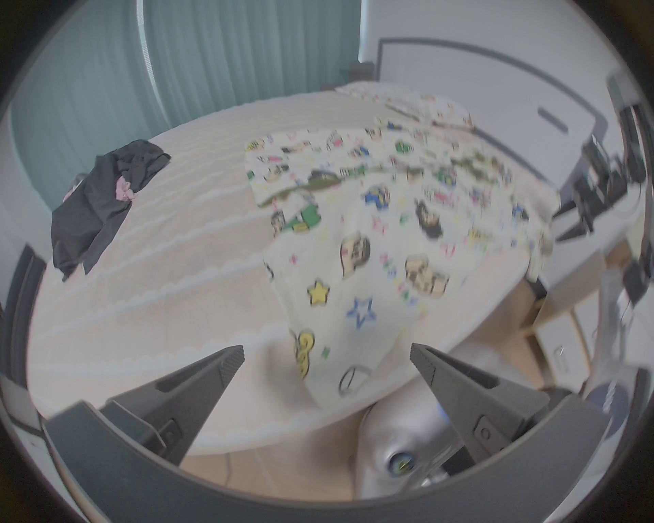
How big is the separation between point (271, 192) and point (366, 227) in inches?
5.77

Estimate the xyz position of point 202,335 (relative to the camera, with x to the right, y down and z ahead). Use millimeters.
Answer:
(-112, 67, 133)

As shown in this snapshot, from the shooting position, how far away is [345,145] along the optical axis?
1.072ft

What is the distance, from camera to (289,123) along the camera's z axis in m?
0.451

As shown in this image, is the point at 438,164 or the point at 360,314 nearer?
the point at 360,314

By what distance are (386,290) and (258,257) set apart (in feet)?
0.436

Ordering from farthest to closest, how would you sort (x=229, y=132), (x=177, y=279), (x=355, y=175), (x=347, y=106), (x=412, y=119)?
(x=347, y=106), (x=412, y=119), (x=229, y=132), (x=355, y=175), (x=177, y=279)

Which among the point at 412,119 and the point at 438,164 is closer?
the point at 438,164

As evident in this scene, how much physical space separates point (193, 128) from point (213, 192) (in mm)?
753

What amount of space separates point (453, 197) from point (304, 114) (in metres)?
0.577

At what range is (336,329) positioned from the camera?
0.464ft

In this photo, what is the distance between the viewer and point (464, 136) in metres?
0.514

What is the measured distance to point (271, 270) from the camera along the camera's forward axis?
171 millimetres

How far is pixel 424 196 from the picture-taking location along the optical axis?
0.236 metres

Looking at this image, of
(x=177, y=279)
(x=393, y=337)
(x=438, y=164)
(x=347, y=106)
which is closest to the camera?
(x=393, y=337)

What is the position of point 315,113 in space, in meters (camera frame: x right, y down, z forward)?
(-0.036, -0.538, 0.524)

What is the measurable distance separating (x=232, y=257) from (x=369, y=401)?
197 mm

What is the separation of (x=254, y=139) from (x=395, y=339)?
51.3cm

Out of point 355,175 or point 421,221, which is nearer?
point 421,221

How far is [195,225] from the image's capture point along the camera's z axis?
210 mm

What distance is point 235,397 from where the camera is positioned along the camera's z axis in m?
0.108

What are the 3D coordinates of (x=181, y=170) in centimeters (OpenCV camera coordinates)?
(-34.4, -21.8, 31.9)

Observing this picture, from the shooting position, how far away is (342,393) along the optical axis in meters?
0.120
